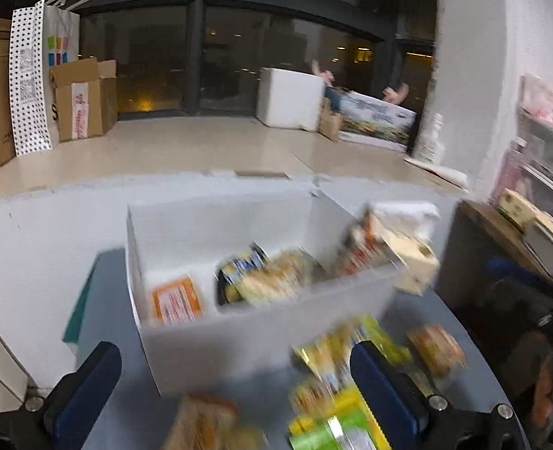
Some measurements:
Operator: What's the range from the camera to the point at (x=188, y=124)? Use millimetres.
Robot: Approx. 724 mm.
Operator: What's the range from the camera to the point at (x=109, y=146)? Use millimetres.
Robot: Approx. 502 mm.
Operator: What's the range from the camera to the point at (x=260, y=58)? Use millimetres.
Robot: Approx. 831 mm.
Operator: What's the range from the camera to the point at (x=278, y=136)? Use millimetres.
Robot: Approx. 696 mm.
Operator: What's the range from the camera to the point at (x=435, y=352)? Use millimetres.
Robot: Approx. 308 mm.
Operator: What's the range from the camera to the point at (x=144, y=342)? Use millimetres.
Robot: Approx. 173 mm.
